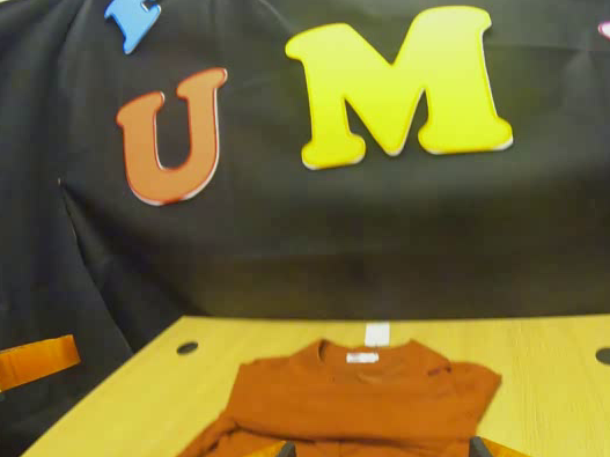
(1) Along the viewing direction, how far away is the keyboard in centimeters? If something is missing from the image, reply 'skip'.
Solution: skip
